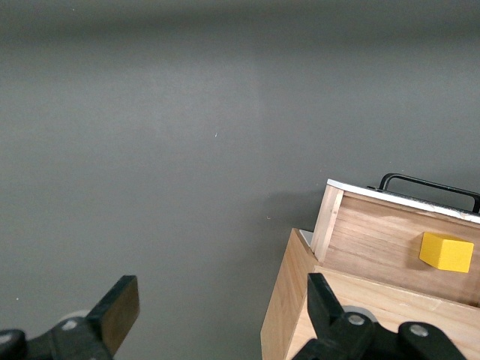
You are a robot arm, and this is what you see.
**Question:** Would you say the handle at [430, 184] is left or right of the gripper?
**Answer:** right

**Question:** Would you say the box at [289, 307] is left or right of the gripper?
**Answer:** right

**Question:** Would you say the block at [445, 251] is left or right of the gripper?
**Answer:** right

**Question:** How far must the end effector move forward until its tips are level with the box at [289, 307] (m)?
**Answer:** around 0.305 m

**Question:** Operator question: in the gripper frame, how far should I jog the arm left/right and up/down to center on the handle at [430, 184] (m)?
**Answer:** right: 0.312 m, up: 0.034 m

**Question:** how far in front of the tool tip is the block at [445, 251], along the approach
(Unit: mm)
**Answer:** around 279 mm

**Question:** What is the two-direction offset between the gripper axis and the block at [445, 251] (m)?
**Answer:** right: 0.326 m, down: 0.069 m

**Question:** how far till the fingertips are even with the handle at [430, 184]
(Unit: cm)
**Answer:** around 30.2 cm

